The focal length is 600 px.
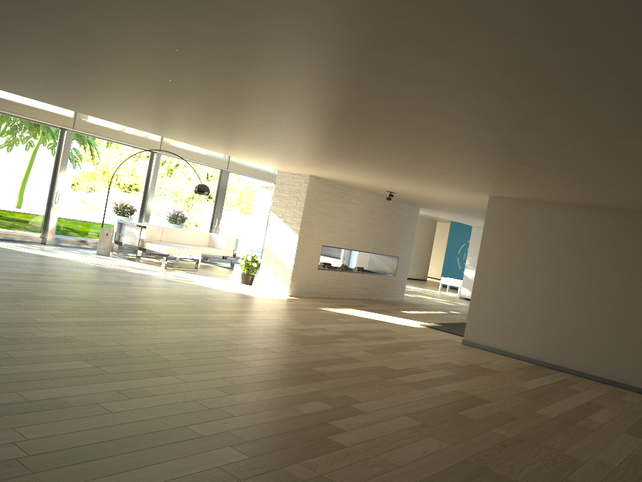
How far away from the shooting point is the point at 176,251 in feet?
33.8

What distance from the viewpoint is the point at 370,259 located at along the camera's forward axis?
12413 millimetres

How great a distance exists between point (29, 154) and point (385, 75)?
8927 mm

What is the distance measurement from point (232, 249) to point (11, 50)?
8381 millimetres

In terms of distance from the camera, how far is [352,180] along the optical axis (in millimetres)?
9105

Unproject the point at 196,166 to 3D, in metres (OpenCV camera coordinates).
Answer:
(-2.68, -1.60, 12.82)

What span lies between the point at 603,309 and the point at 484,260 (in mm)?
1516

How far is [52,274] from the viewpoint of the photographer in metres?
7.34

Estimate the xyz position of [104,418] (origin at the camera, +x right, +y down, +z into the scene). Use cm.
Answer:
(-108, 89, 299)

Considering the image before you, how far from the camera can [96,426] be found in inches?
113

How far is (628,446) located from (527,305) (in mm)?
3152

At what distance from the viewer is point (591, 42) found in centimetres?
215

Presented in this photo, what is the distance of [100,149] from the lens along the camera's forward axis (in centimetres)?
1110

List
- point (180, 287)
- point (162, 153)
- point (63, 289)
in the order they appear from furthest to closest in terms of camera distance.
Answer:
1. point (162, 153)
2. point (180, 287)
3. point (63, 289)

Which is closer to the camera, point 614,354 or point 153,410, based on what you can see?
point 153,410

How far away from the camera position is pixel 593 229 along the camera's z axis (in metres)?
6.96

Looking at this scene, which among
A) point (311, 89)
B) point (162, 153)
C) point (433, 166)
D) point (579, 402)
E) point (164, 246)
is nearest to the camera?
point (311, 89)

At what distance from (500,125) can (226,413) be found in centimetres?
238

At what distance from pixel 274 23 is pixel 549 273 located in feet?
18.6

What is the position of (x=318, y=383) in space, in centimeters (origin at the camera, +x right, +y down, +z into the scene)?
(-2, 105, 446)

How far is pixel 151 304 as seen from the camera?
6.48 metres

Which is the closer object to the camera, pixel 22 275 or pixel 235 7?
pixel 235 7

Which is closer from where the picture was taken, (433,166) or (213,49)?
(213,49)
